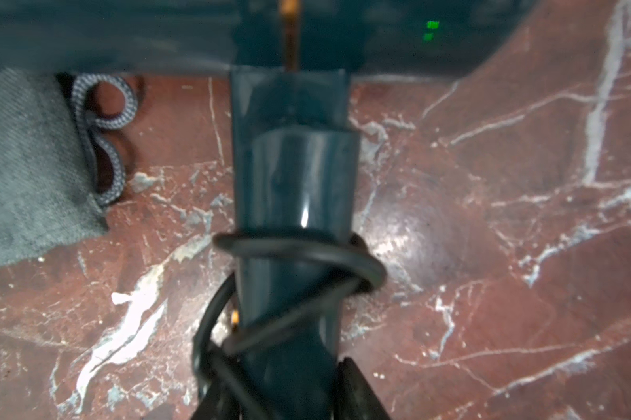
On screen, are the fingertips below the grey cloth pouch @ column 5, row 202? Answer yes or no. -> yes
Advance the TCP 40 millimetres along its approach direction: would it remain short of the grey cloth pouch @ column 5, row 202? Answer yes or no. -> no
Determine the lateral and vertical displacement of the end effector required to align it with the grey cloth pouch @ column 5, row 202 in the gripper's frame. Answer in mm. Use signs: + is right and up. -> (-101, 51)
